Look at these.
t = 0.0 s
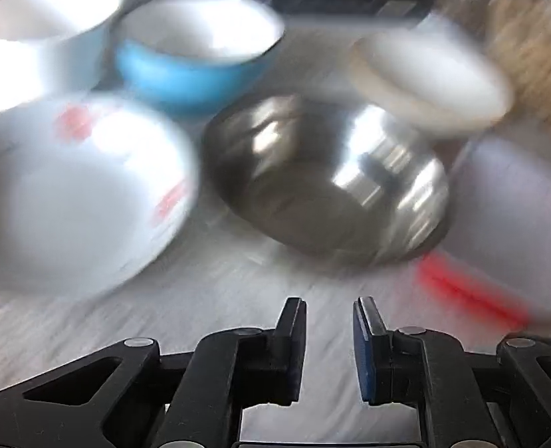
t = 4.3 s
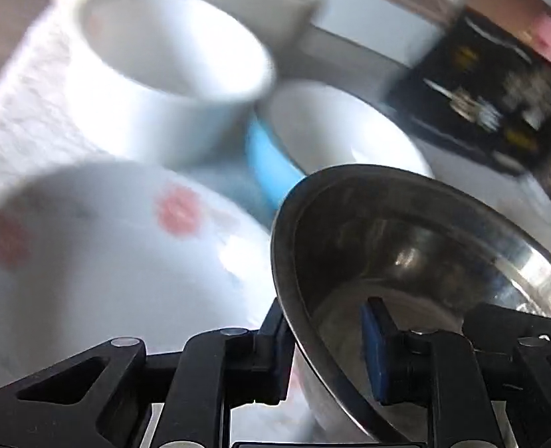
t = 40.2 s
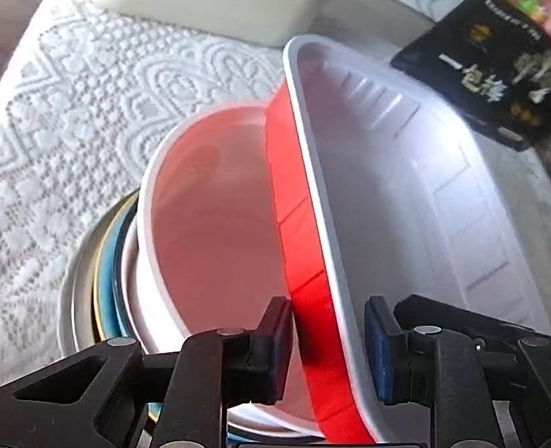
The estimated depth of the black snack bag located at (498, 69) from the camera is 0.538 m.
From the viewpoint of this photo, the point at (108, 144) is 0.328 m away.
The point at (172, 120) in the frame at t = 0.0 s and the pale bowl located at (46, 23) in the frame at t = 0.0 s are 0.194 m apart.
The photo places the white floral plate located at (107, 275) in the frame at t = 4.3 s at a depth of 0.268 m.
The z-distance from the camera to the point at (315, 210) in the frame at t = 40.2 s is 0.146 m.
